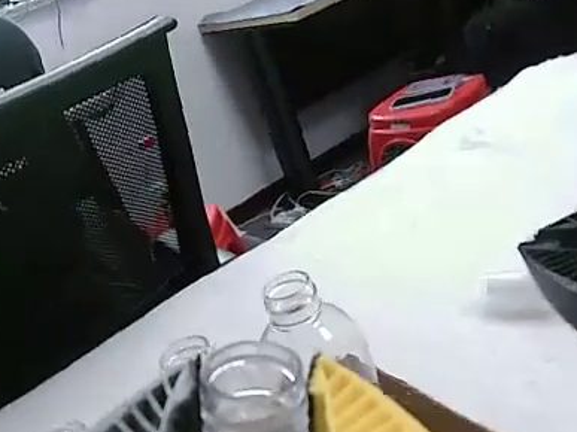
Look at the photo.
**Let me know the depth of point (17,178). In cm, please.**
About 57.1 centimeters.

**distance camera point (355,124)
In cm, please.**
Looks like 227.7 centimeters.

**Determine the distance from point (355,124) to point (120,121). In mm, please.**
They're about 1728 millimeters apart.

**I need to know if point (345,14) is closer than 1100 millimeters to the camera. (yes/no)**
No

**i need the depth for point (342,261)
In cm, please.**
48.3 centimeters or so.

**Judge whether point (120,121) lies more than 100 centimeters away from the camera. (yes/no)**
No

